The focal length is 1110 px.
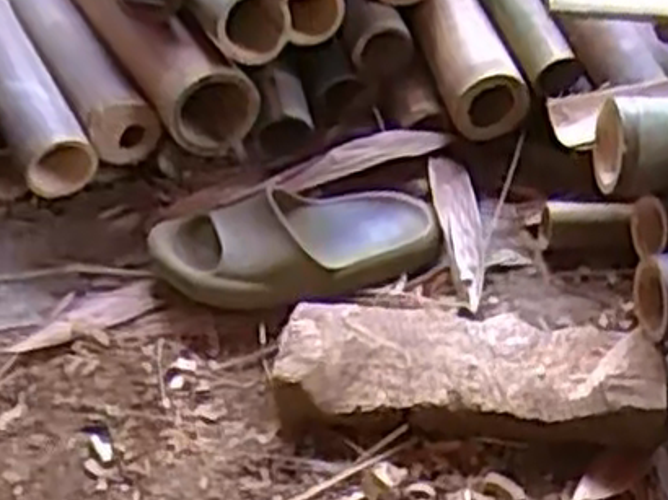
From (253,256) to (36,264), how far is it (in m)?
0.180

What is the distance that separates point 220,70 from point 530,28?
0.303 m

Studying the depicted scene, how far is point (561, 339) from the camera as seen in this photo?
0.856 meters

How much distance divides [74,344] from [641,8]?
54.4 centimetres

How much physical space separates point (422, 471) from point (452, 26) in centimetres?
46.7

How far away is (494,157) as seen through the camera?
1.046m

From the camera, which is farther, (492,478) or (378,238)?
(378,238)

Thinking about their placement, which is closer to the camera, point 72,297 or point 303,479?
point 303,479

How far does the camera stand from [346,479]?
813 millimetres

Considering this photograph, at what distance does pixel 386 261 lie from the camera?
3.039ft

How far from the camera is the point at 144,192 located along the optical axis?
1.016 meters

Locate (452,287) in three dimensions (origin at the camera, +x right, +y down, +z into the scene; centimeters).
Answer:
(9.8, 3.1, 92.1)

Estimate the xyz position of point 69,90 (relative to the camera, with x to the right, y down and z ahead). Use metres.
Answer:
(-0.216, -0.129, 0.974)

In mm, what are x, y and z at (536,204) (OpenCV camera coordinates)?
(185, -42, 1011)

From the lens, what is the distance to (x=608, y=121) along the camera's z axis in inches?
33.08

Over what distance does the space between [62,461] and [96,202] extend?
0.270 m

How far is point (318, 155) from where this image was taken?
1.040 metres

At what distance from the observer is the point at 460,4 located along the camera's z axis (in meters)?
1.099

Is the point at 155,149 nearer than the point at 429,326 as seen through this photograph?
No

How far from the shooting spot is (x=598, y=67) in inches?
39.41

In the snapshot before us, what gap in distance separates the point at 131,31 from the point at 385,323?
1.071ft
